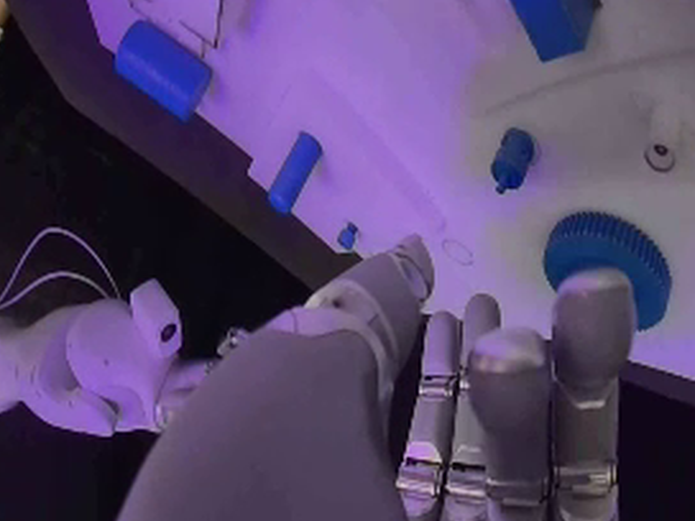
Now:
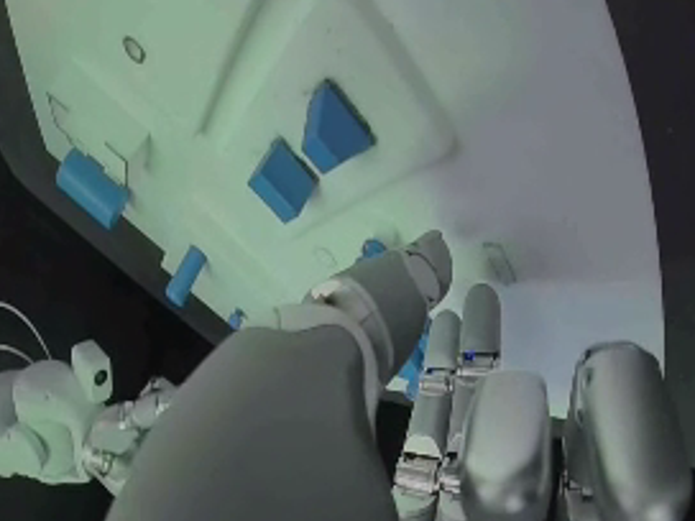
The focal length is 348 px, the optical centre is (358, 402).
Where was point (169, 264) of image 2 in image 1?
[261, 171]
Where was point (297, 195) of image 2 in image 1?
[575, 20]
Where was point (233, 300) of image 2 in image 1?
[350, 210]
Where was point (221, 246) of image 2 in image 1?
[345, 131]
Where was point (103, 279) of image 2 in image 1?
[171, 205]
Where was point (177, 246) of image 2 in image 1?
[279, 139]
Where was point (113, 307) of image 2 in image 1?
[183, 234]
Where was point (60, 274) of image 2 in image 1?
[123, 202]
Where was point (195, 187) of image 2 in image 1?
[322, 40]
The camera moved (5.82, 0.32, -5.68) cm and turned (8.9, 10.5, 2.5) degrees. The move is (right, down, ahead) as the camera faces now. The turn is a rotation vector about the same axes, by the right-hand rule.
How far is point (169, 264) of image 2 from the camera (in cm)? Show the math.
Match in image 1: (261, 171)
Lens distortion: too large to triangulate
Depth ≈ 30.8 cm
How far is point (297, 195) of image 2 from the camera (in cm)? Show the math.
Match in image 1: (575, 20)
Lens distortion: too large to triangulate
Depth ≈ 12.4 cm
